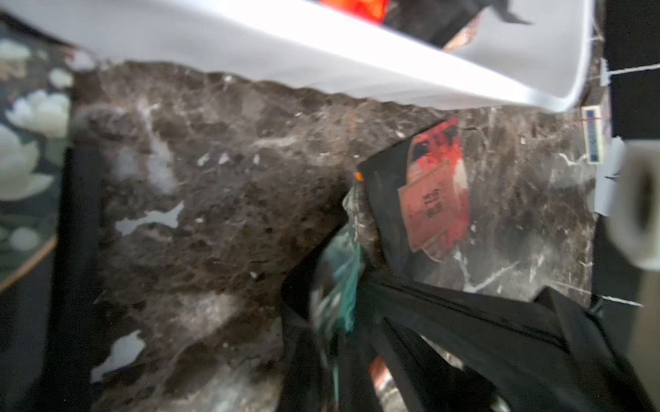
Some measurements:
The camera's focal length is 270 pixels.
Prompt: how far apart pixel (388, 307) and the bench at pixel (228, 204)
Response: approx. 0.068 meters

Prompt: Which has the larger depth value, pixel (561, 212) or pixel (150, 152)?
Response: pixel (561, 212)

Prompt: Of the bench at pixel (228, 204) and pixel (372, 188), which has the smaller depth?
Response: the bench at pixel (228, 204)

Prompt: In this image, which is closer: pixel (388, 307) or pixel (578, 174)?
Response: pixel (388, 307)

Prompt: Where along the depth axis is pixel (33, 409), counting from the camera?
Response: approx. 0.065 meters

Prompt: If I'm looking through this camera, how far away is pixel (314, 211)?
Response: approx. 0.122 meters

